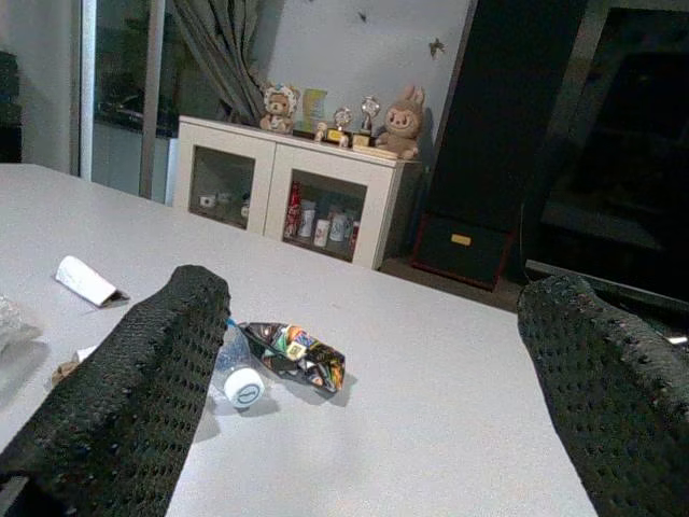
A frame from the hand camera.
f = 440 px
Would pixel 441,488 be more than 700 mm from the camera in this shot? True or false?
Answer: False
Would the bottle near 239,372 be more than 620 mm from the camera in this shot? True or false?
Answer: False
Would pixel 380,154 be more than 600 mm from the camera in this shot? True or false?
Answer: True
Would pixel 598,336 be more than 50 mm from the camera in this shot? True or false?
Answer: True
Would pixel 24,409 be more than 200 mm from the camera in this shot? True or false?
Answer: True
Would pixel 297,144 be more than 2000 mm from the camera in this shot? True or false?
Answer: False
